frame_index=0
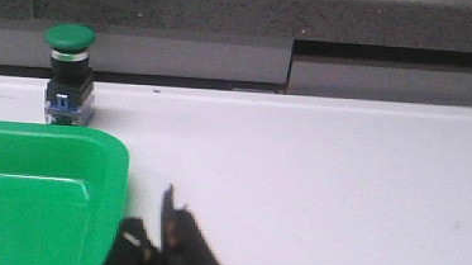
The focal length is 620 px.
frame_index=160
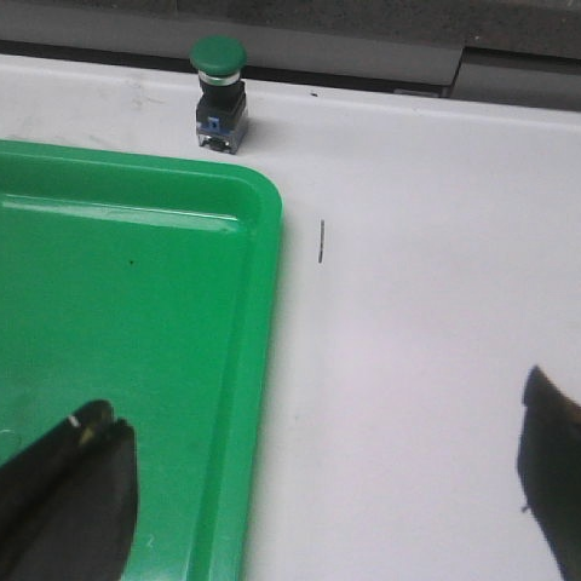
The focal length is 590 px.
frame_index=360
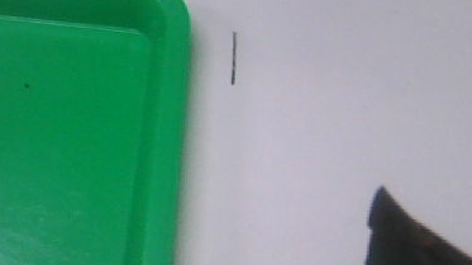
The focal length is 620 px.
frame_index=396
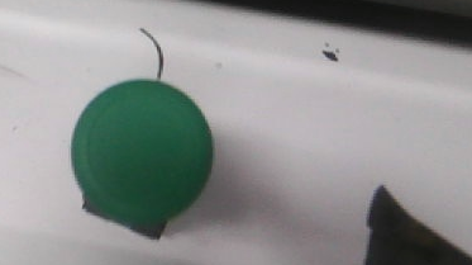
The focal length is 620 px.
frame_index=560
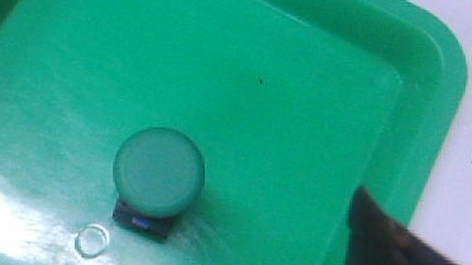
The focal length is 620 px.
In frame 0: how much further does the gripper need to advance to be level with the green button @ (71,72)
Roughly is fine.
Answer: 341 mm
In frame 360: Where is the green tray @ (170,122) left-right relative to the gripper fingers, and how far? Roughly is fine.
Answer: right 8 mm
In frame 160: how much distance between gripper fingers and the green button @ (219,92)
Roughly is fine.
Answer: 347 mm
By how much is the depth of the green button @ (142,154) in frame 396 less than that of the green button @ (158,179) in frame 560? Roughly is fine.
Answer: 85 mm
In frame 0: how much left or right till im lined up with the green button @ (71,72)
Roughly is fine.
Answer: left 62 mm
